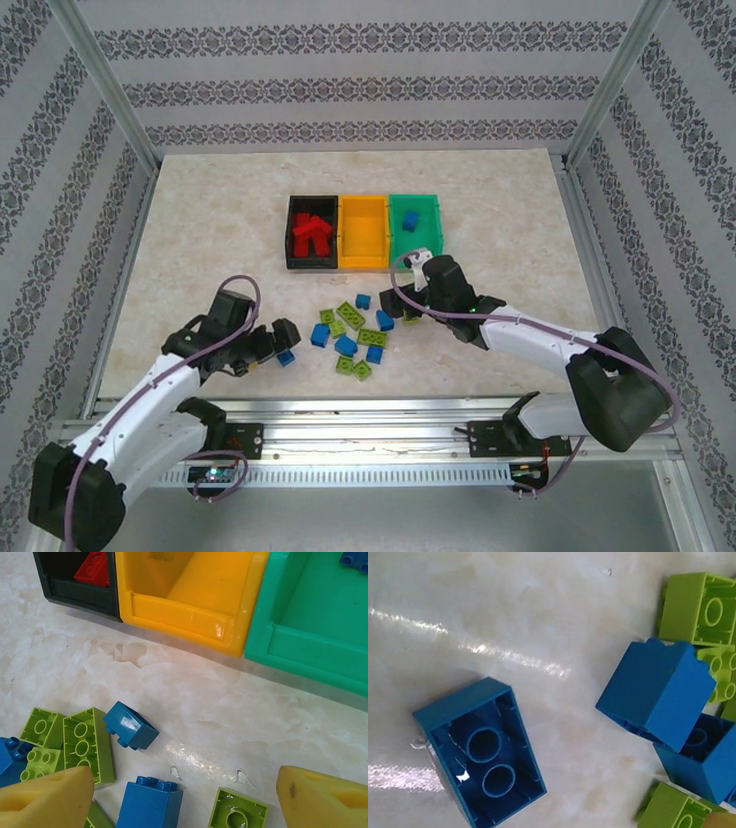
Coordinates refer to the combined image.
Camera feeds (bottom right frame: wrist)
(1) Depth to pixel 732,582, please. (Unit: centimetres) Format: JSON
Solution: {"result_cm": 16.8}
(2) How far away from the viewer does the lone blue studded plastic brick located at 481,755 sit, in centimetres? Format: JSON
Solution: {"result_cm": 12.1}
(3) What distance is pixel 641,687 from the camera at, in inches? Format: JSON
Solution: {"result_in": 6.1}
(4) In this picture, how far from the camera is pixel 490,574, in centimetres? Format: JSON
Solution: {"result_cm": 12.6}
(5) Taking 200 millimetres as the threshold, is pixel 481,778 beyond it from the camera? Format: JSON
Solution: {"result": false}
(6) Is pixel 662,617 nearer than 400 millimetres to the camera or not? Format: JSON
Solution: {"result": true}
